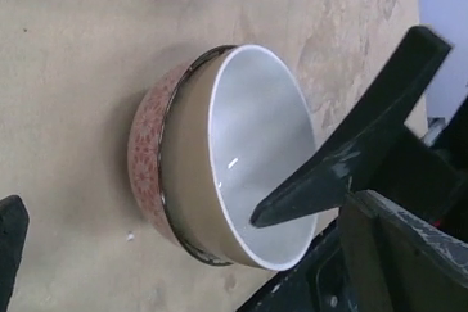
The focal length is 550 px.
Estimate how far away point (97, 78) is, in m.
0.29
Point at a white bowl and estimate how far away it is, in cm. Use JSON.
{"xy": [238, 144], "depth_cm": 32.5}
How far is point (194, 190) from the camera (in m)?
0.24
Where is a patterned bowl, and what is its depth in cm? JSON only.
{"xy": [151, 118], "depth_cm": 26.7}
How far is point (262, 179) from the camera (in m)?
0.33
